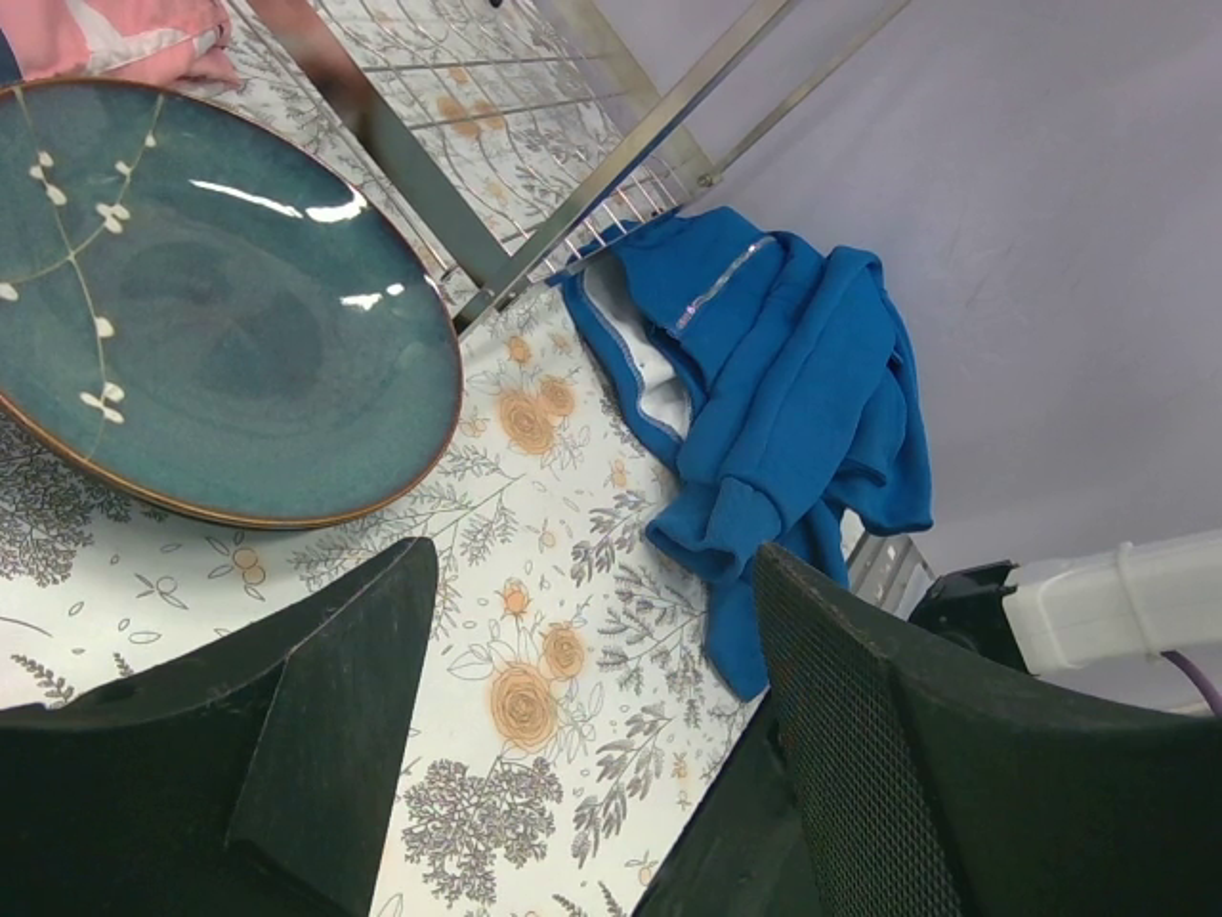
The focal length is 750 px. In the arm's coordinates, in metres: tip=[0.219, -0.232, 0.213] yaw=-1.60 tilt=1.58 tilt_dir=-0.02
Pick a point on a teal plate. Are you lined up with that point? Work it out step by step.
Teal plate: pixel (226, 335)
Where the gripper would land if lowered vertically: (218, 782)
Offset right in the picture ≈ -0.063 m
Offset up in the picture ≈ 0.166 m
Picture right, in the arm's axes = (cos(yaw), sin(yaw)) = (cos(-1.60), sin(-1.60)) = (-0.029, -1.000)
Picture up, in the arm's axes = (-sin(yaw), cos(yaw)) = (1.000, -0.029)
Move = offset right × picture right + offset up × picture up = -0.063 × (-0.029, -1.000) + 0.166 × (1.000, -0.029) = (0.168, 0.058) m
Goal = tip + move = (0.219, -0.232) + (0.168, 0.058) = (0.387, -0.174) m
Length of the move = √(0.168² + 0.058²) = 0.178 m
Lined up (within 0.02 m)? 0.178 ≥ 0.02, so no
